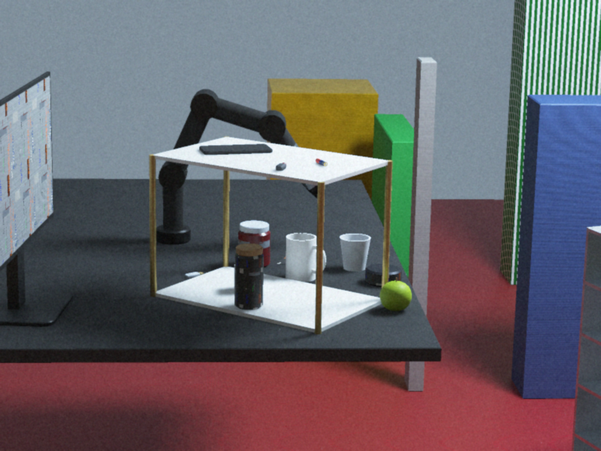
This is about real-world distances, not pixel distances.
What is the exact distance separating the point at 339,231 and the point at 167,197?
18.97 inches

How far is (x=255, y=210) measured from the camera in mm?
4086

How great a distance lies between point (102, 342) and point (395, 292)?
64.9cm

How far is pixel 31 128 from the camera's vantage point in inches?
123.55

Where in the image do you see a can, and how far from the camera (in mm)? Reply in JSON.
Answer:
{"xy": [376, 274], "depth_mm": 3362}

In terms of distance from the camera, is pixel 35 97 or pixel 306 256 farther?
pixel 306 256

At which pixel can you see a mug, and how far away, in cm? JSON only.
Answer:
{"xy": [301, 257], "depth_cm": 338.2}

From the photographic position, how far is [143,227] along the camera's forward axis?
387.2 centimetres

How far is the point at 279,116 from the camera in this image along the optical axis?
358.4 centimetres

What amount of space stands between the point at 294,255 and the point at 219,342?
18.79 inches

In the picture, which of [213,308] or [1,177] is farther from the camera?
[213,308]

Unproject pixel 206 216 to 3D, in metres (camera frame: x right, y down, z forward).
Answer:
(-0.258, -0.026, 4.006)

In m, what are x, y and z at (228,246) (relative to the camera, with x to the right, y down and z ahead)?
(-0.173, 0.051, 3.470)

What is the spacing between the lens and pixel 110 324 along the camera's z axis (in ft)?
10.056

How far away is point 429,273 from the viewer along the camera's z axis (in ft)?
21.391

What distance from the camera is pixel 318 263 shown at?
298.8 centimetres

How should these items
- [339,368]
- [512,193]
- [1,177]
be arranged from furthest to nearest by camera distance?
[512,193], [339,368], [1,177]

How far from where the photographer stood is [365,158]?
10.462 ft

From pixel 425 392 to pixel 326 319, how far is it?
2.033m
